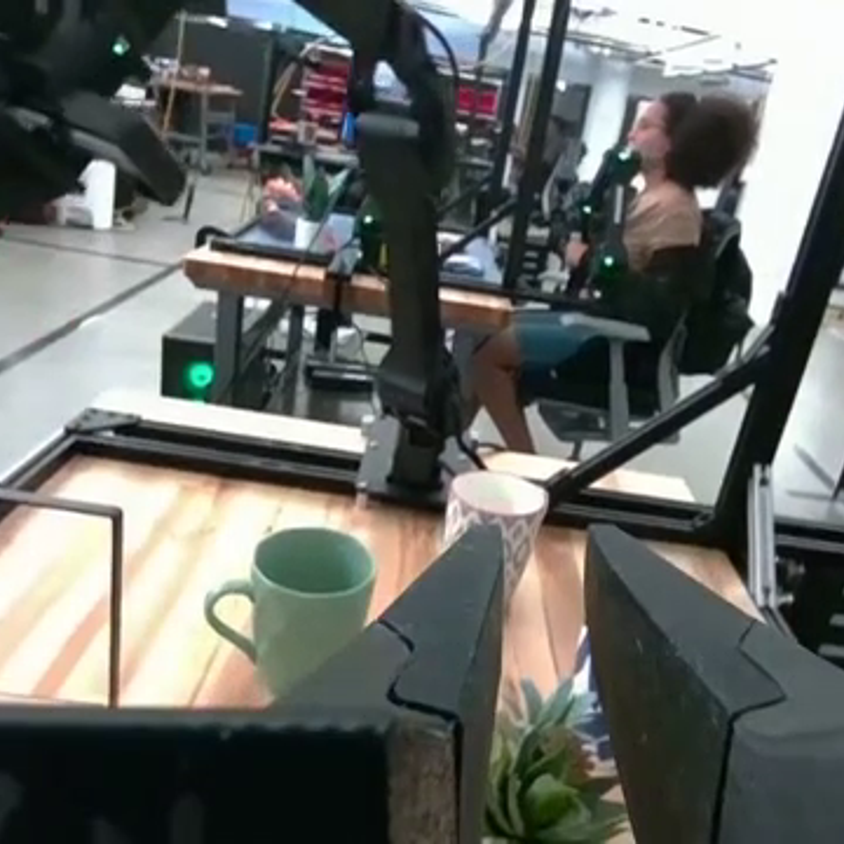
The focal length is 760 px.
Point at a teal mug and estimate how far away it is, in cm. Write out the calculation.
Location: (298, 599)
Edge pixels: (243, 648), (360, 543)
Size in the image = sqrt((360 - 243)^2 + (648 - 543)^2) = 157 px
Physical size: about 11.1 cm
Depth = focal length * physical size / size in the image = 760 * 11.1 / 157 = 53.7 cm
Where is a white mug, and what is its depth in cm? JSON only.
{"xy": [491, 495], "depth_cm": 66.5}
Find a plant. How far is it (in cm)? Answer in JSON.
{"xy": [549, 807], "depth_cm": 37.7}
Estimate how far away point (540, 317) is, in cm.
204.8
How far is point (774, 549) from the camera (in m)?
0.861
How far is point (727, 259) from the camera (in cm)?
221.3
